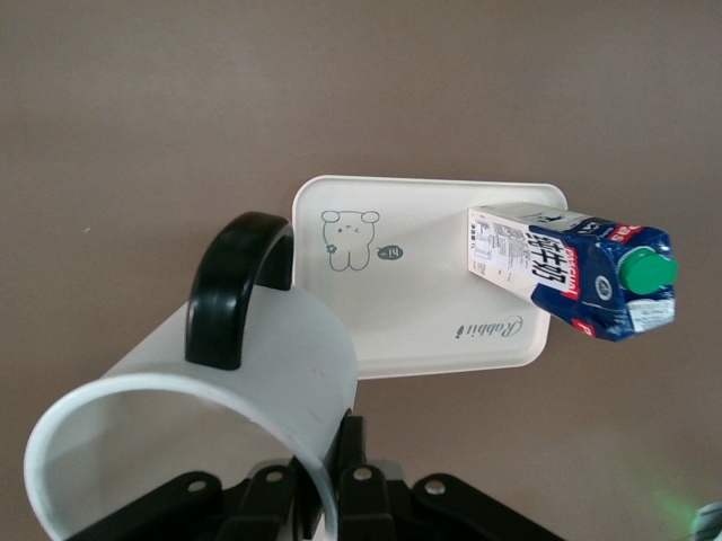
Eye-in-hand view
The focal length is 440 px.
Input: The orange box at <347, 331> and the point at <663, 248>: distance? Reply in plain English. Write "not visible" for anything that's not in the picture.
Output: not visible
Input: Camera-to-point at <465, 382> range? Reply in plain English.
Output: Along the camera's viewing axis, the point at <465, 382> is 52.8 cm out.
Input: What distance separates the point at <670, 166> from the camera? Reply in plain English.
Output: Measured from the camera, the point at <670, 166> is 51.6 cm away.
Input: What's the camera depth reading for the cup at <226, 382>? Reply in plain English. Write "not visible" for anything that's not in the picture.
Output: The cup at <226, 382> has a depth from the camera of 11.5 cm.
